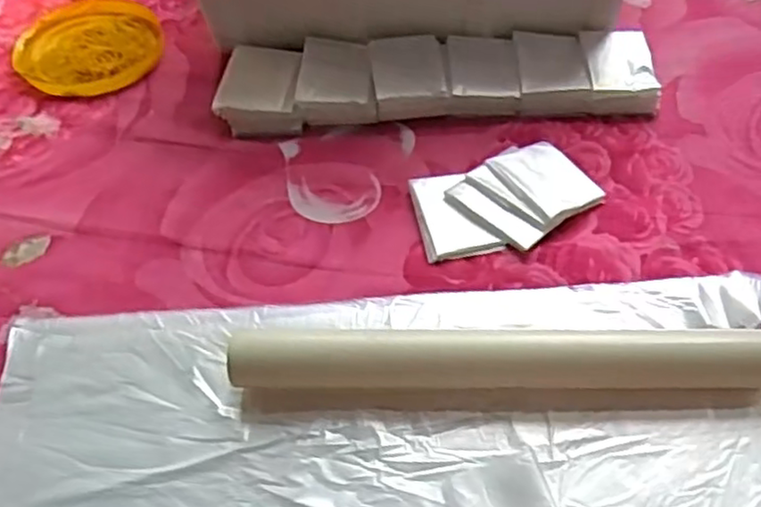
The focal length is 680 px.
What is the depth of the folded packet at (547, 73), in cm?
64.3
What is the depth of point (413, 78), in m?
0.620
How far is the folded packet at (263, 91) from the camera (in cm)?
62.3
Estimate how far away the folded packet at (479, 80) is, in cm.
63.4
